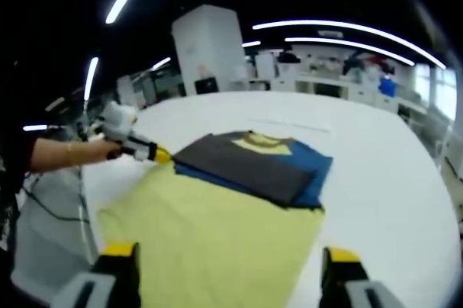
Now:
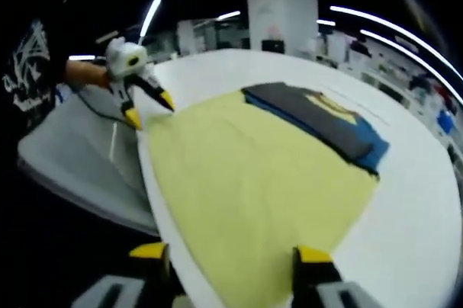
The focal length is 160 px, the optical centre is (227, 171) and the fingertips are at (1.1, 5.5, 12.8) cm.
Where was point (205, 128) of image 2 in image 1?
[144, 216]
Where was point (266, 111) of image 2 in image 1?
[196, 179]
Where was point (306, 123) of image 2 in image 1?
[235, 181]
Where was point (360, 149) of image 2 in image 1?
[297, 187]
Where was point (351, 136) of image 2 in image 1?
[286, 173]
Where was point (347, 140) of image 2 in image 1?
[281, 182]
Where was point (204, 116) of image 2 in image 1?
[142, 200]
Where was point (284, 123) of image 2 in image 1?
[215, 187]
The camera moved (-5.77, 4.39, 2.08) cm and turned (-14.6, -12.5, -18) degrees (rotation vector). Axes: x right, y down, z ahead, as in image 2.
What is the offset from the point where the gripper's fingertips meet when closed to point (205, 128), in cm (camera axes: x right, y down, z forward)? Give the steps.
Match in image 1: (144, 216)
Lens distortion: too large to triangulate
Estimated depth: about 26.0 cm
Right of the camera: about -3.7 cm
Down from the camera: about -7.3 cm
From the fingertips = (right, down, depth) - fingertips = (-3.7, -7.3, 26.0) - (1.1, 5.5, 12.8) = (-4.8, -12.8, 13.2) cm
Between the fingers? no
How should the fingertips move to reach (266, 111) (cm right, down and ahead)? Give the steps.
Match in image 1: (196, 179)
Lens distortion: too large to triangulate
Estimated depth: about 28.9 cm
Right of the camera: about 7.6 cm
Down from the camera: about -11.7 cm
From the fingertips = (right, down, depth) - fingertips = (7.6, -11.7, 28.9) - (1.1, 5.5, 12.8) = (6.5, -17.2, 16.1) cm
Between the fingers? no
